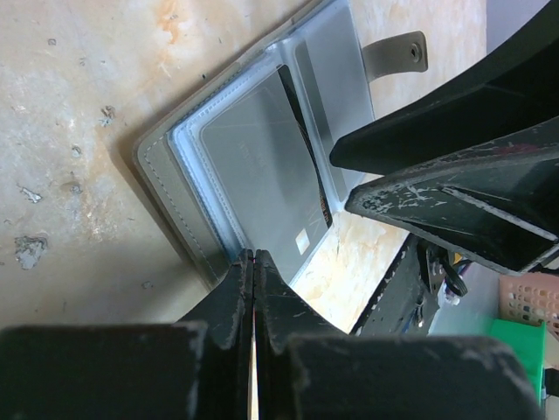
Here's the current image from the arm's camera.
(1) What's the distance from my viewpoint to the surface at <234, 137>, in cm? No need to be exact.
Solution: 13 cm
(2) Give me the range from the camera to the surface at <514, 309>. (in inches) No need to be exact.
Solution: 30 in
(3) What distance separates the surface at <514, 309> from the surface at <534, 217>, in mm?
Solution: 734 mm
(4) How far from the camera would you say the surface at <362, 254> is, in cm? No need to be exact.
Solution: 26 cm
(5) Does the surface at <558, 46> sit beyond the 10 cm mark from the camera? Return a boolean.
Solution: true
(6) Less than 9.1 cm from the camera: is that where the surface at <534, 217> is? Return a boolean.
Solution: false
